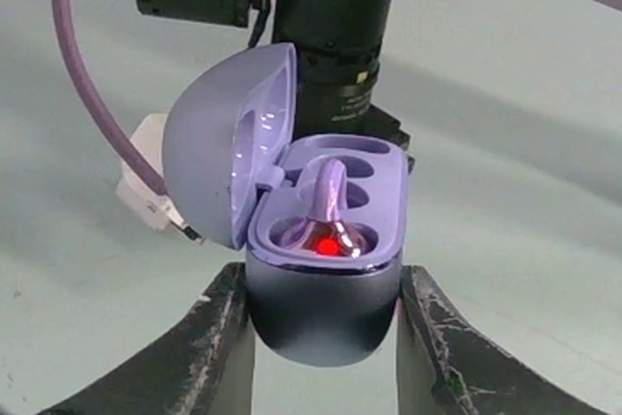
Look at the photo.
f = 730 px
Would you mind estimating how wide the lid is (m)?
0.021 meters
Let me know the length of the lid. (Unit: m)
0.034 meters
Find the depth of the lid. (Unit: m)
0.120 meters
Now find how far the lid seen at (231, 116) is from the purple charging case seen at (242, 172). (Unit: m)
0.010 meters
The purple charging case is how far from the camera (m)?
0.118 meters
